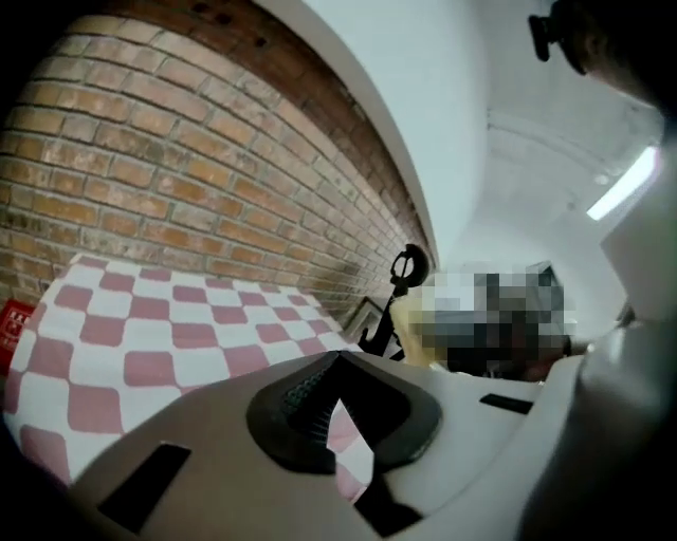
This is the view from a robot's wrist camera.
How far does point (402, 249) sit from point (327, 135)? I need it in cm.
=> 99.1
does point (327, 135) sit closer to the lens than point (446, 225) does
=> yes
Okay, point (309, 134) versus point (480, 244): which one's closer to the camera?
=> point (309, 134)
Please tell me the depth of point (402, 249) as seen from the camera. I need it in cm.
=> 119.8
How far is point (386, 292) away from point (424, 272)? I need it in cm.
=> 93.5
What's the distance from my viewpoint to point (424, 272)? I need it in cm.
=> 54.7
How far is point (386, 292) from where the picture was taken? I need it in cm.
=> 145.2
